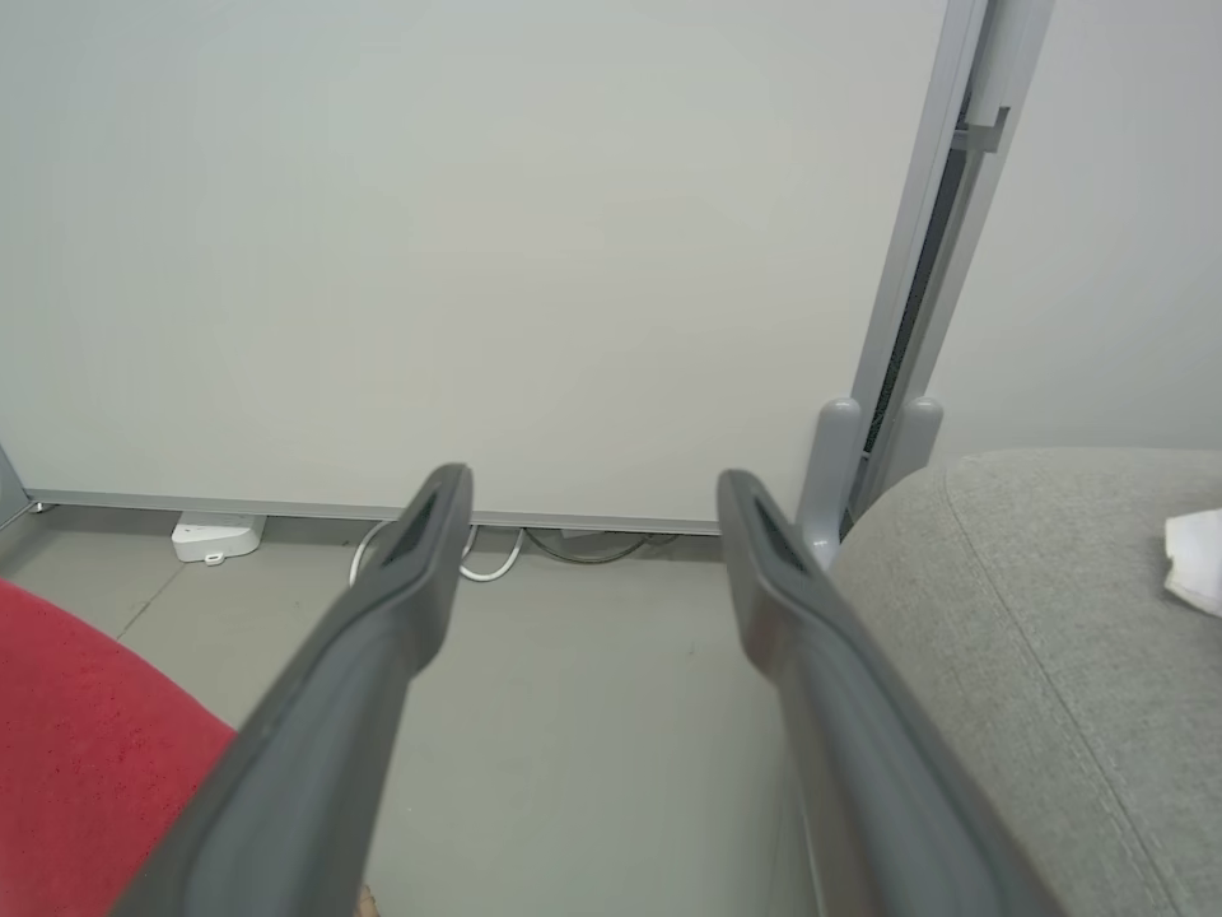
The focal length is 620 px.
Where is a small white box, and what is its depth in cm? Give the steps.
Location: (217, 536)
Edge pixels: (171, 537), (260, 540)
Size in the image = sqrt((260 - 171)**2 + (540 - 537)**2) = 89 px
Physical size ~ 10.2 cm
Distance = focal length * physical size / size in the image = 620 * 10.2 / 89 = 71.1 cm
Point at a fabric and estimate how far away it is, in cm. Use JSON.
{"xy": [1167, 740], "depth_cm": 19.2}
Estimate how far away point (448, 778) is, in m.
0.53
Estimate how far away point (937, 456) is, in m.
0.65
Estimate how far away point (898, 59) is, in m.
0.46
